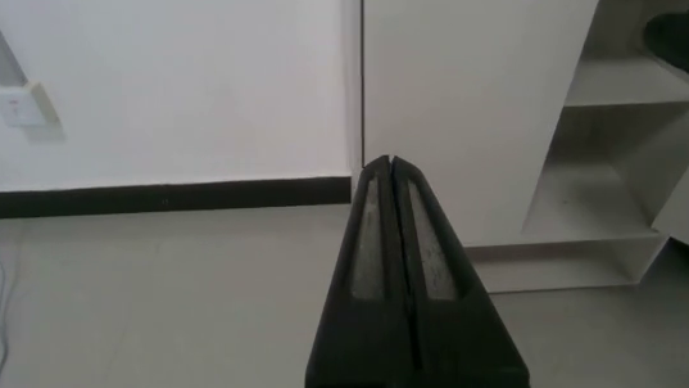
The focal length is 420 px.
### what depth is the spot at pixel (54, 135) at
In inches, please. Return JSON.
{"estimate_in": 24.7}

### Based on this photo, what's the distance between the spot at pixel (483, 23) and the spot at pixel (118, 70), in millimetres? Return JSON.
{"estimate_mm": 486}

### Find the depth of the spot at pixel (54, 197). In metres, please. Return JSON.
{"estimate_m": 0.682}

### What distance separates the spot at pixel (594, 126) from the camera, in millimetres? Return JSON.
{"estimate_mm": 631}

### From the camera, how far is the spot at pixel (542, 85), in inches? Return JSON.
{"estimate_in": 15.2}

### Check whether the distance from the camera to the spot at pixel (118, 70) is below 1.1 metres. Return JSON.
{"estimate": true}

